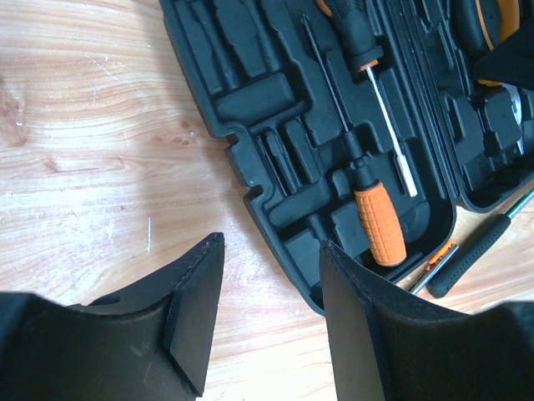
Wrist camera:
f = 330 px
If the gripper swept sideways toward the black-handled screwdriver near (482, 240), which of its sides, right or left, would the gripper reach last, as seen from the camera?
A. left
B. right
B
When the gripper slides sideways to push the orange-handled screwdriver near (379, 217), which side of the gripper leads, left or right, from the camera's view?
A. left
B. right
B
When swapping the black-handled screwdriver near (482, 240) and the orange-handled screwdriver near (379, 217), which object travels toward the left of the frame: the black-handled screwdriver near (482, 240) or the orange-handled screwdriver near (379, 217)?
A. the black-handled screwdriver
B. the orange-handled screwdriver
A
